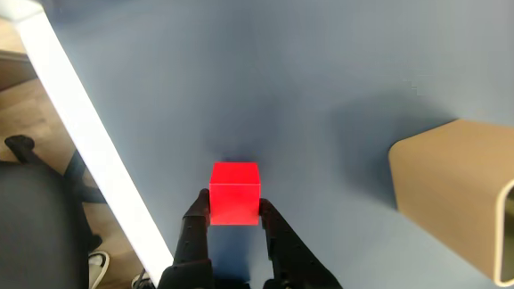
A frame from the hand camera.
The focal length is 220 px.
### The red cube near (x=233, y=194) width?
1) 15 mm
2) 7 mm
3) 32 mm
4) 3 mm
3) 32 mm

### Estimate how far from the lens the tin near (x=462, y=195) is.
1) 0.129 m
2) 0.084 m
1) 0.129 m

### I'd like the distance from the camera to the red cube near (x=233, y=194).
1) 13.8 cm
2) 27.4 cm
1) 13.8 cm

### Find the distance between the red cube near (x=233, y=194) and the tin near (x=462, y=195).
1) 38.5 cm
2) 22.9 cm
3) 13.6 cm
3) 13.6 cm

